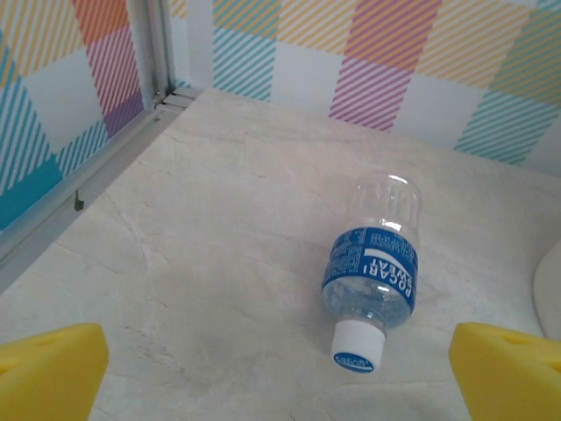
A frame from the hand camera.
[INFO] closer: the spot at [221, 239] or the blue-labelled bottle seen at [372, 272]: the blue-labelled bottle seen at [372, 272]
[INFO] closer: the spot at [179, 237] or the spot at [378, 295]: the spot at [378, 295]
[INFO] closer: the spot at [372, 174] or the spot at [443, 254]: the spot at [443, 254]
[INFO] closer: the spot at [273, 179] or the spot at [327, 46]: the spot at [273, 179]
